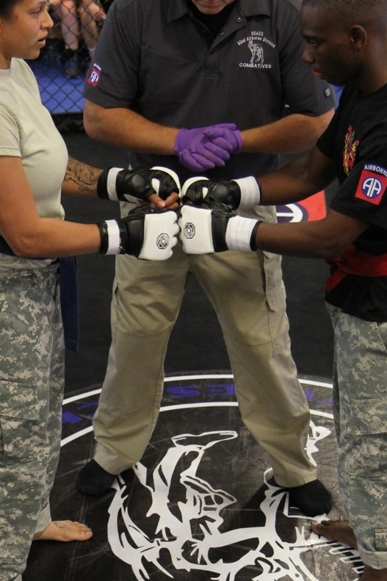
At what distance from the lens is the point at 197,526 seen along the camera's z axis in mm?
2763

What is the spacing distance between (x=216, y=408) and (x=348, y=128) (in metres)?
1.32

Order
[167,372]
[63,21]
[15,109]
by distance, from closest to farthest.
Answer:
[15,109] < [167,372] < [63,21]

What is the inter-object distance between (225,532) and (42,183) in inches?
43.8

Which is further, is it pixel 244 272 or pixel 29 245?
pixel 244 272

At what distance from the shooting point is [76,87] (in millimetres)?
6231

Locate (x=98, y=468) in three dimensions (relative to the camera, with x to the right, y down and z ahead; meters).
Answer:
(-0.27, 0.50, 2.92)

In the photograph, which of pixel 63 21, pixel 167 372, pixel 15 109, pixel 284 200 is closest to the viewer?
pixel 15 109

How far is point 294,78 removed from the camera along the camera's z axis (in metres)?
2.60

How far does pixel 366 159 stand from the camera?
2024mm

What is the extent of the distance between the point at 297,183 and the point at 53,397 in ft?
2.52

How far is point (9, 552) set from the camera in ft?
7.87

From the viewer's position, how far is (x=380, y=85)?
2077 millimetres

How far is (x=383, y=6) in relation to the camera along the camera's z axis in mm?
2042

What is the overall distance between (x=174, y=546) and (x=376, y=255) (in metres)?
0.98

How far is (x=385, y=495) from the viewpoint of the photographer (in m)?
2.31

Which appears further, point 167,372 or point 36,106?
point 167,372

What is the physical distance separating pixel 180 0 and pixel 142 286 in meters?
0.73

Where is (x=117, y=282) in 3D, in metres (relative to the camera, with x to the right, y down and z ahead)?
(-0.20, -0.02, 2.80)

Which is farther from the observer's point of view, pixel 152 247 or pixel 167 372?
pixel 167 372

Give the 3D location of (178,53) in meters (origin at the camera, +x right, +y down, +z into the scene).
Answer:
(-0.04, -0.58, 2.56)

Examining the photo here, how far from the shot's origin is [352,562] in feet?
8.72

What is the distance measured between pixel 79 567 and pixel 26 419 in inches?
20.1
